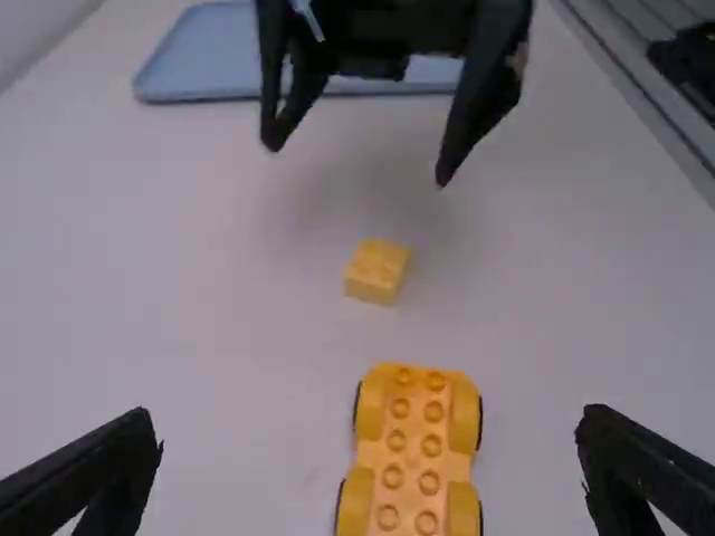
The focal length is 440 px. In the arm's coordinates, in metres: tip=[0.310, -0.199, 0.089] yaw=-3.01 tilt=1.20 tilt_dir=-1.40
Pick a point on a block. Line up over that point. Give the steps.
Block: pixel (377, 271)
Where the gripper would land: below the picture
Error right in the picture ≈ -0.005 m
Error up in the picture ≈ 0.145 m
Picture right, in the arm's axes = (cos(yaw), sin(yaw)) = (cos(-3.01), sin(-3.01)) = (-0.991, -0.131)
Picture up, in the arm's axes = (-sin(yaw), cos(yaw)) = (0.131, -0.991)
Move = error right × picture right + error up × picture up = -0.005 × (-0.991, -0.131) + 0.145 × (0.131, -0.991) = (0.024, -0.143) m
Goal = tip + move = (0.310, -0.199) + (0.024, -0.143) = (0.334, -0.342) m
Distance to move = √(0.024² + (-0.143)²) = 0.145 m
Lined up already (within 0.02 m)? 0.145 ≥ 0.02, so no
